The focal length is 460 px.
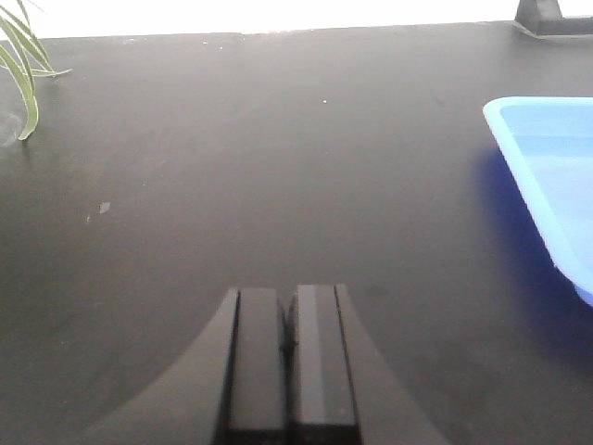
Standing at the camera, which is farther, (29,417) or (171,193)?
(171,193)

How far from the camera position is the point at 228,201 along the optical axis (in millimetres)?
378

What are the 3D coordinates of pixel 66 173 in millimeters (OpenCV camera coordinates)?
(-203, -28, 427)

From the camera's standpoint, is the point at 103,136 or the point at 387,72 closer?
the point at 103,136

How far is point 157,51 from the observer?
0.703 metres

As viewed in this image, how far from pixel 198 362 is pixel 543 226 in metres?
0.269

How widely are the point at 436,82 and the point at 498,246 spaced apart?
11.63 inches

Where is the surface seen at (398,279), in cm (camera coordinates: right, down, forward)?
(7.4, 4.9, 29.8)

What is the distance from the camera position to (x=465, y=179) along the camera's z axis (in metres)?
0.385

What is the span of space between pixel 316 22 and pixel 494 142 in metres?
0.437

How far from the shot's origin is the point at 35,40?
62.0 cm

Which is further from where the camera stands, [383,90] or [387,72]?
[387,72]

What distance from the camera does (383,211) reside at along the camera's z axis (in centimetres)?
35.6

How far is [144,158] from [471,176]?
299 mm

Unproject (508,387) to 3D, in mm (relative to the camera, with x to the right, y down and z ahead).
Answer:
(113, 93, 235)

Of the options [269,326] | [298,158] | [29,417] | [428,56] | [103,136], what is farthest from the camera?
[428,56]

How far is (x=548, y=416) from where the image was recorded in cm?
22.1

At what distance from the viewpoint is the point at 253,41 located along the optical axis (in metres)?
0.724

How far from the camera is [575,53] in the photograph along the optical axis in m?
0.606

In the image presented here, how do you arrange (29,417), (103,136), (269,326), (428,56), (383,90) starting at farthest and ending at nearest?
(428,56), (383,90), (103,136), (29,417), (269,326)

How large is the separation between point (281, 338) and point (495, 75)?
565mm

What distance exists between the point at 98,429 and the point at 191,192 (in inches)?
13.22

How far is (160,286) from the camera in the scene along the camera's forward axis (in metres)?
0.304
